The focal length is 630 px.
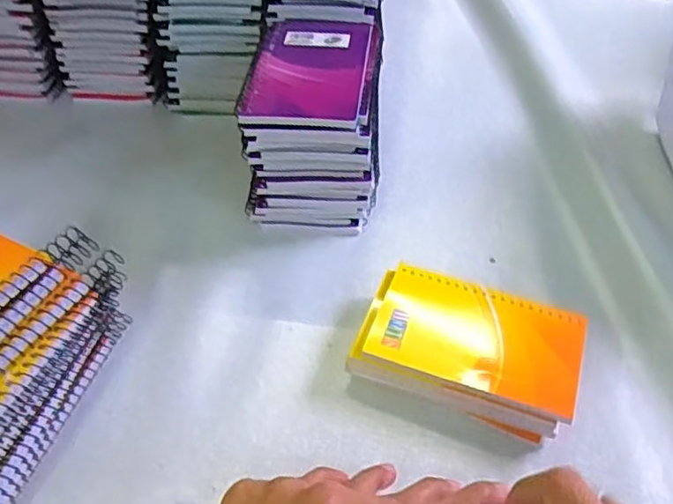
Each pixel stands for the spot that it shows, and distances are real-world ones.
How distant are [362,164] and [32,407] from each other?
27.4cm

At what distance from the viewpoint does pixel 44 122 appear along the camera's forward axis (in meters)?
0.626

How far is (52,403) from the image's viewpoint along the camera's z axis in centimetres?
37.6

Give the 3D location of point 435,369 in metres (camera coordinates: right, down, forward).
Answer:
(0.061, 0.073, 0.390)

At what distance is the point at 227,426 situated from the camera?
0.394m

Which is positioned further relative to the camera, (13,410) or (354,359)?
(354,359)

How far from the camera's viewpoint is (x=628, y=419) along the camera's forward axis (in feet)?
1.297

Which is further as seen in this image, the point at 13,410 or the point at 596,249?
the point at 596,249

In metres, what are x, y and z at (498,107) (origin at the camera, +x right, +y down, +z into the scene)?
(0.160, -0.143, 0.624)

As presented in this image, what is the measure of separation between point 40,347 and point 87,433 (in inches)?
3.06

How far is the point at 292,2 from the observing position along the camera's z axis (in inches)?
20.80

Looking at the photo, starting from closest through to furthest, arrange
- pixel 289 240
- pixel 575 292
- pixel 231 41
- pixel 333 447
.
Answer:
1. pixel 333 447
2. pixel 575 292
3. pixel 289 240
4. pixel 231 41

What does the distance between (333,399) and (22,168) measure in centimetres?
37.2

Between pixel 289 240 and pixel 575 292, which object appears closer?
pixel 575 292

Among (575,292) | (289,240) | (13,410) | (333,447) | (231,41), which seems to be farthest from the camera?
(231,41)

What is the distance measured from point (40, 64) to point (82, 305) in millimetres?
365

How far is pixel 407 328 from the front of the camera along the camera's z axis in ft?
1.348

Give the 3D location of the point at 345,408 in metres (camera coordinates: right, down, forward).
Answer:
(0.006, 0.100, 0.405)

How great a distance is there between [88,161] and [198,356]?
0.258 m

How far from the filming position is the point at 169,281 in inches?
18.81

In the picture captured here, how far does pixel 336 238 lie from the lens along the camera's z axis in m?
0.510

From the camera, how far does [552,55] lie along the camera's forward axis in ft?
2.304

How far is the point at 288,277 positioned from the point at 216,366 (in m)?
0.092
